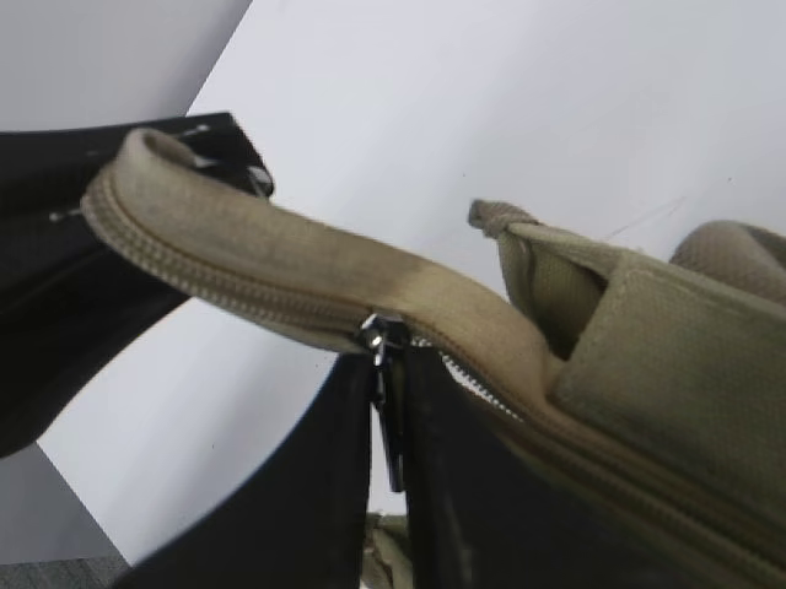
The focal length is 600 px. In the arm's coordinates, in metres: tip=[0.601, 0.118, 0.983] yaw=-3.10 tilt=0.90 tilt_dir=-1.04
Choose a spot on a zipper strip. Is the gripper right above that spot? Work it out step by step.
Zipper strip: pixel (247, 263)
Spot straight below the gripper: (606, 445)
Offset right in the image ≈ -0.009 m
Offset up in the image ≈ 0.020 m
Image right, in the arm's axes = (cos(yaw), sin(yaw)) = (cos(-3.10), sin(-3.10)) = (-0.999, -0.042)
Image up, in the arm's axes = (-sin(yaw), cos(yaw)) = (0.042, -0.999)
Move = offset right × image right + offset up × image up = -0.009 × (-0.999, -0.042) + 0.020 × (0.042, -0.999) = (0.010, -0.020) m
New position = tip + move = (0.601, 0.118) + (0.010, -0.020) = (0.611, 0.098) m
Distance to move = √(0.010² + (-0.020)²) = 0.022 m
Lined up (within 0.02 m)? 0.022 ≥ 0.02, so no
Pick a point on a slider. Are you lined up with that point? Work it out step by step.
Slider: pixel (375, 335)
Spot straight below the gripper: (606, 445)
Offset right in the image ≈ 0.003 m
Offset up in the image ≈ 0.010 m
Image right, in the arm's axes = (cos(yaw), sin(yaw)) = (cos(-3.10), sin(-3.10)) = (-0.999, -0.042)
Image up, in the arm's axes = (-sin(yaw), cos(yaw)) = (0.042, -0.999)
Move = offset right × image right + offset up × image up = 0.003 × (-0.999, -0.042) + 0.010 × (0.042, -0.999) = (-0.003, -0.010) m
New position = tip + move = (0.601, 0.118) + (-0.003, -0.010) = (0.598, 0.108) m
Distance to move = √((-0.003)² + (-0.010)²) = 0.010 m
Lined up (within 0.02 m)? 0.010 < 0.02, so yes
